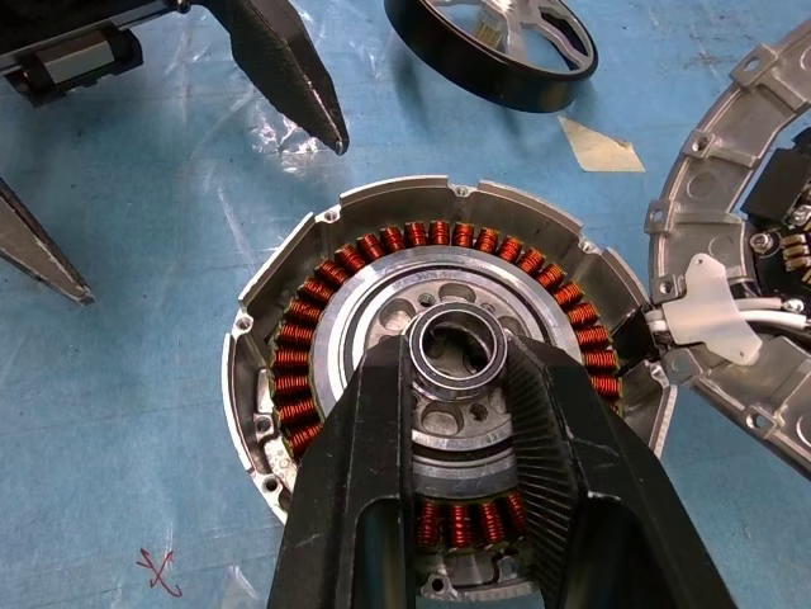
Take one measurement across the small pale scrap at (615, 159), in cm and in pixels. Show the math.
Real span ~ 2.9 cm
Edges: (570, 142), (643, 170)
Apparent span = sqrt((643 - 570)**2 + (170 - 142)**2) = 78 px
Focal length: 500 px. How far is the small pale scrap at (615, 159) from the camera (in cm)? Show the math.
Depth = focal length * real span / apparent span = 500 * 2.9 / 78 = 18.6 cm
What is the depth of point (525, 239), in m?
0.130
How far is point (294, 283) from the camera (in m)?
0.117
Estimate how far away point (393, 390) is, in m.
0.076
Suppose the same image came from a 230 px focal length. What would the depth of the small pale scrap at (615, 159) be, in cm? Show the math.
Depth = focal length * real span / apparent span = 230 * 2.9 / 78 = 8.6 cm
